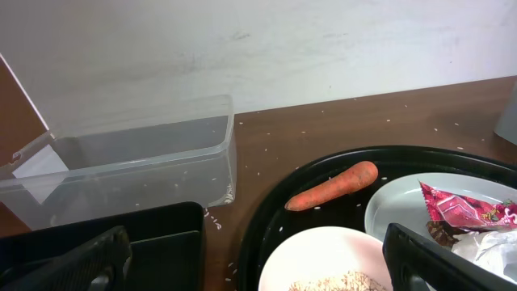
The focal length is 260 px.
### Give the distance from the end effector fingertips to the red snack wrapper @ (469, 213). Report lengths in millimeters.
258mm

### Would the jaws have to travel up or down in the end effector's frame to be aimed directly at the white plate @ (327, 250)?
down

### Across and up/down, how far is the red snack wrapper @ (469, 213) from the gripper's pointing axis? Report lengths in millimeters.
203mm right / 97mm down

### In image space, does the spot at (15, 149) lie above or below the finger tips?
above

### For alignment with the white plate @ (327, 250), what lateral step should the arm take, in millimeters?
63mm right

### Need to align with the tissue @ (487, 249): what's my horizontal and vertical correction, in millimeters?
188mm right / 97mm down

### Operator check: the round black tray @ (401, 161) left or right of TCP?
right

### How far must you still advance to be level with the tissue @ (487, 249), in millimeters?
83mm

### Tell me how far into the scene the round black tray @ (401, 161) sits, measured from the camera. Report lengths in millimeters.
377mm

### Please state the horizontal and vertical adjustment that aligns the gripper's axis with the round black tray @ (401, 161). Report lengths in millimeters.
205mm right / 114mm down

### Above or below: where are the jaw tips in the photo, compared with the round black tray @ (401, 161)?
below

